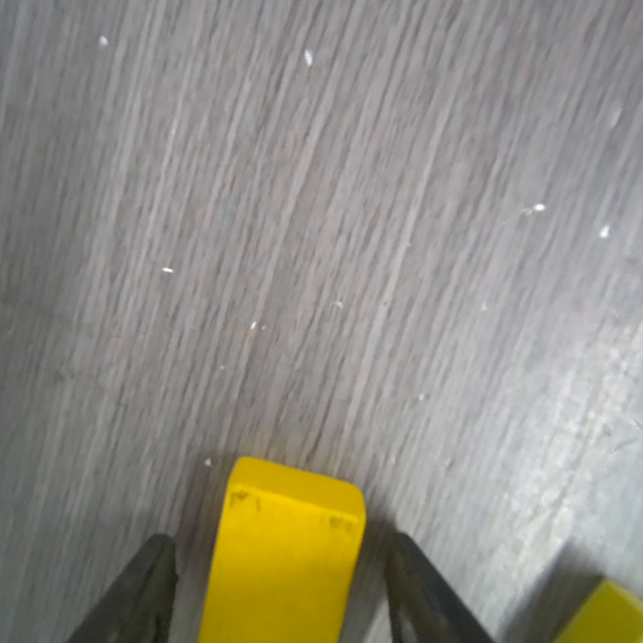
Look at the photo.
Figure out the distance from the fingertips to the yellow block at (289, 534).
About 0.9 inches
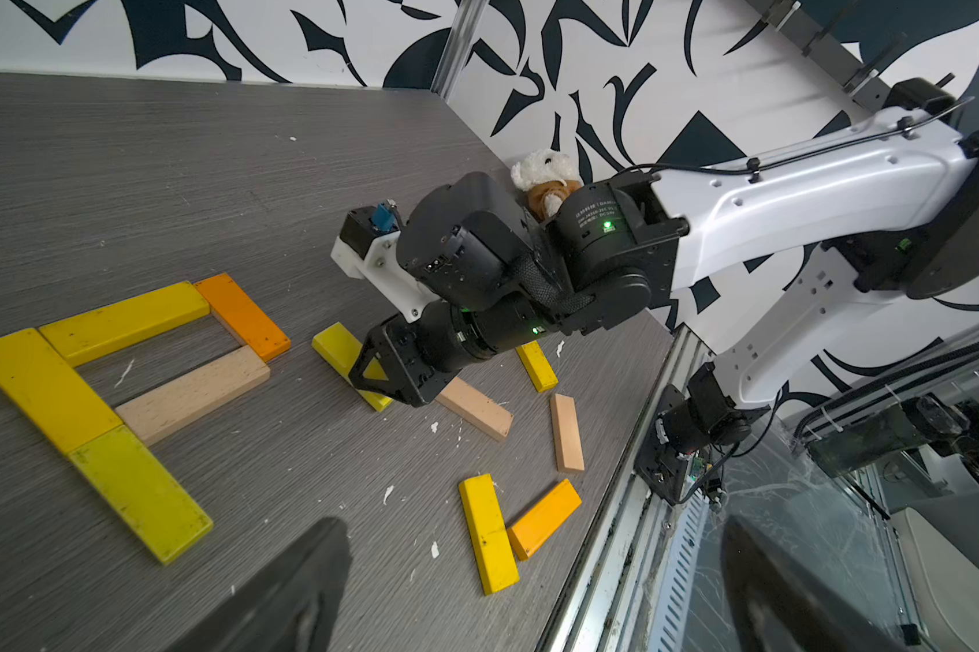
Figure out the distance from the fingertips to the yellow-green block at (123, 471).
About 11.7 inches
